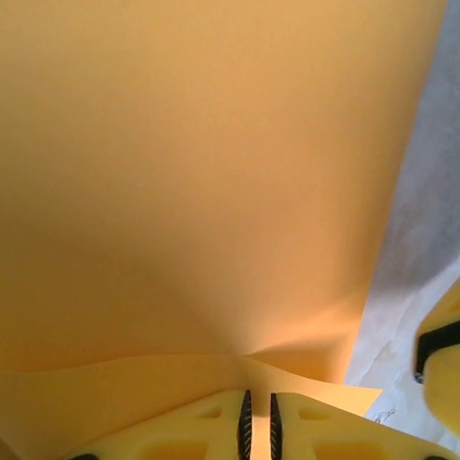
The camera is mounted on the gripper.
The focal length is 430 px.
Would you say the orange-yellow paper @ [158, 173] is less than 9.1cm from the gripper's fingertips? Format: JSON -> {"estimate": true}
